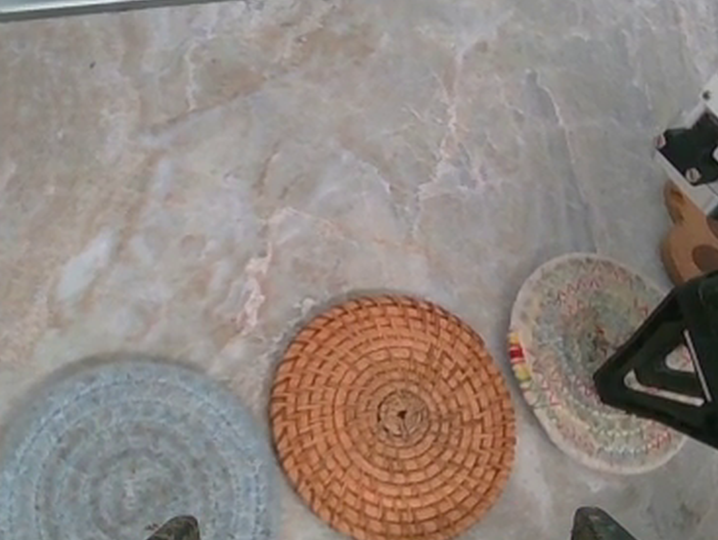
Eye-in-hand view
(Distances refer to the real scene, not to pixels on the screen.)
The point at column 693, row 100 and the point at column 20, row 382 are 39.8 centimetres apart.
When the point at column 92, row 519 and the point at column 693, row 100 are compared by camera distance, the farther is the point at column 693, row 100.
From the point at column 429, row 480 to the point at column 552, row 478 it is 6.0 centimetres.
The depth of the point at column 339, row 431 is 30.9 centimetres.
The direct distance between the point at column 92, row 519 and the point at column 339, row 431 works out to 9.7 centimetres.
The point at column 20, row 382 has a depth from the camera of 28.7 centimetres.
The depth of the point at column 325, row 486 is 29.8 centimetres.
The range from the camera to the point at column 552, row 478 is 33.3 centimetres.
